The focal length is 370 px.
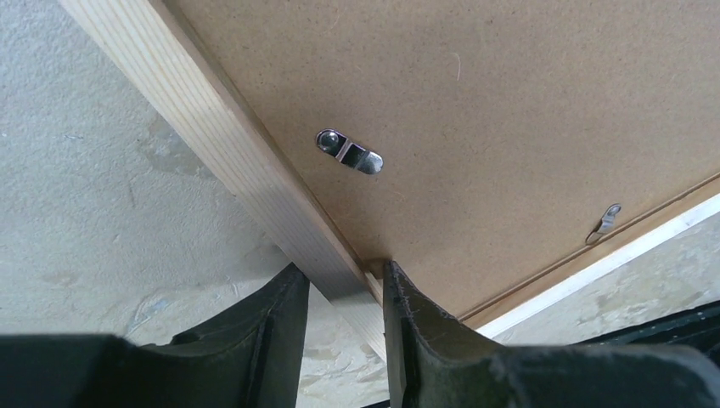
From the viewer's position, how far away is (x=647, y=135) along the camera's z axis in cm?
14.9

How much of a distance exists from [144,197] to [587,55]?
6.02 inches

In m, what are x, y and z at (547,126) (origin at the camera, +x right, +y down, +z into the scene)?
(0.067, -0.030, 0.133)

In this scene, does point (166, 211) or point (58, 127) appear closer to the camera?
point (58, 127)

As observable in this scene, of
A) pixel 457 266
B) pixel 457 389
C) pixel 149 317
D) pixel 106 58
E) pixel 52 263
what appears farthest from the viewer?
pixel 457 266

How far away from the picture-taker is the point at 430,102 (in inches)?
4.59

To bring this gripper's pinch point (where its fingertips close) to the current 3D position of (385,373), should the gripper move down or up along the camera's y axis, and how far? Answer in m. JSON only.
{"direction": "down", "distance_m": 0.073}

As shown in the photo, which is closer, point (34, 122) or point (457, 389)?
point (457, 389)

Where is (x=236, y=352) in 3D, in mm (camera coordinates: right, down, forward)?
(-22, 24, 61)

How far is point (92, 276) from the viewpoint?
0.13 metres

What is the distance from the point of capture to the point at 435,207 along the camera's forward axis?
0.14 meters

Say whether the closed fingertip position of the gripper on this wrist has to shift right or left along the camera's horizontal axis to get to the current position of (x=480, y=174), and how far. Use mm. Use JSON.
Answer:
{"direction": "right", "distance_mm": 52}

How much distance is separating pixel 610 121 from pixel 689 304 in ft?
0.77

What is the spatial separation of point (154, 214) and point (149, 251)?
0.052 feet

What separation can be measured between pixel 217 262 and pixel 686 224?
0.22m

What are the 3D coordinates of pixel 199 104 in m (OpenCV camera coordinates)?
(-0.043, -0.027, 0.094)

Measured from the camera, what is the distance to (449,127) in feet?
0.41

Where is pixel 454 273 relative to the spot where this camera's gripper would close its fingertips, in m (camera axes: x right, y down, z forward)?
(0.049, 0.006, 0.021)

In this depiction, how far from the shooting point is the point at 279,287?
0.11 metres

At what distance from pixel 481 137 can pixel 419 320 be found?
0.07 m

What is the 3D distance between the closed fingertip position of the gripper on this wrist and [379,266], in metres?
0.01

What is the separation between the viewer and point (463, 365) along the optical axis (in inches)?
1.58

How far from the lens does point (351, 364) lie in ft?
0.65

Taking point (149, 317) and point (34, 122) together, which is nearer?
point (34, 122)

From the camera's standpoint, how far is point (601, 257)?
7.07 inches

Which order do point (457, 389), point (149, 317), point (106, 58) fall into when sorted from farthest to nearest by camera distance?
point (149, 317) > point (106, 58) > point (457, 389)

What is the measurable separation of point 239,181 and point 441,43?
2.86 inches
